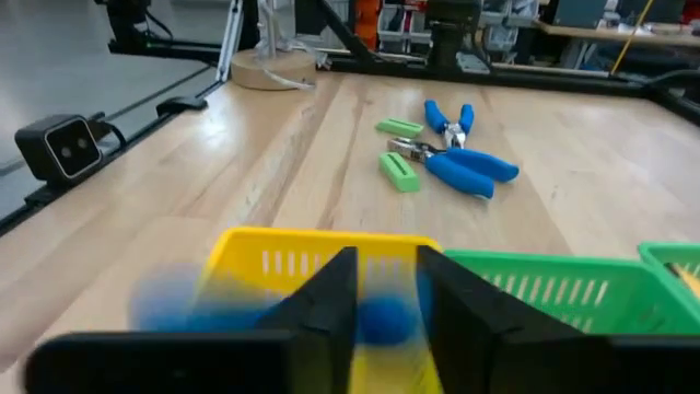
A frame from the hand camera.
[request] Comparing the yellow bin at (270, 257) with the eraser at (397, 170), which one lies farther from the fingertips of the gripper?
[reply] The eraser
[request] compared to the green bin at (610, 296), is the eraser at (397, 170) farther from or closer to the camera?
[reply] Farther
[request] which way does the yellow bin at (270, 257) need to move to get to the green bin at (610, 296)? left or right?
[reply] Right
